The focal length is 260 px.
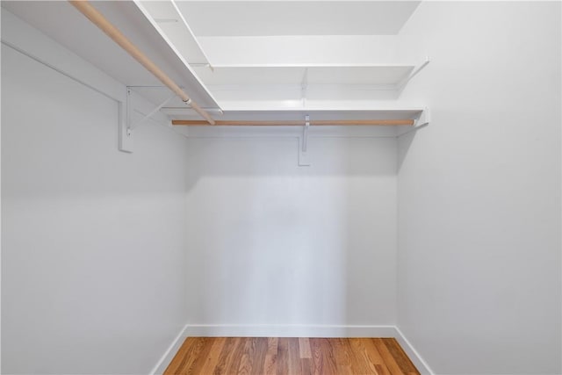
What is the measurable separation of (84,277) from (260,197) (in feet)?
4.30

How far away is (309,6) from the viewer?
1740 mm

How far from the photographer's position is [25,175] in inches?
32.5

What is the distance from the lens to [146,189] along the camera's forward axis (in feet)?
5.01

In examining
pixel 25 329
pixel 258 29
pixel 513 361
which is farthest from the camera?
pixel 258 29

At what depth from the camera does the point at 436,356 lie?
1.52m

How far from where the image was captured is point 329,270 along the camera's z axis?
2.17m

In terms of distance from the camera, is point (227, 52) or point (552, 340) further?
point (227, 52)

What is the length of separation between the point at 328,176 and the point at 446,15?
1.23 metres

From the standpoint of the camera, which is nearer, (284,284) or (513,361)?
(513,361)

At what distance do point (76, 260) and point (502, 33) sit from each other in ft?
6.20

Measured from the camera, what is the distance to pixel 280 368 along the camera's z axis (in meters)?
1.78

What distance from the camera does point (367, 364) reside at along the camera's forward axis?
181cm

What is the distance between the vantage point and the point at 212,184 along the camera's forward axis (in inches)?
86.0

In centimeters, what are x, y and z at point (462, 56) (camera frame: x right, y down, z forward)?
(88, -64, 129)

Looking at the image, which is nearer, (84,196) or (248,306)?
(84,196)

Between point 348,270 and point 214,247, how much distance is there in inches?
44.0

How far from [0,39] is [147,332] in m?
1.50

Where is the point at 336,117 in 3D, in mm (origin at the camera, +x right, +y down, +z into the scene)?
(406, -512, 1923)

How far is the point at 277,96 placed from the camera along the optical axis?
7.01 feet

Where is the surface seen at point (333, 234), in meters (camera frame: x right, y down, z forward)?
(0.43, 0.39, 2.17)

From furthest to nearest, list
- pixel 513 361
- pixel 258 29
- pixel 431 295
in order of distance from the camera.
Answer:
1. pixel 258 29
2. pixel 431 295
3. pixel 513 361

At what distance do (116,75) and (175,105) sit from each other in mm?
395
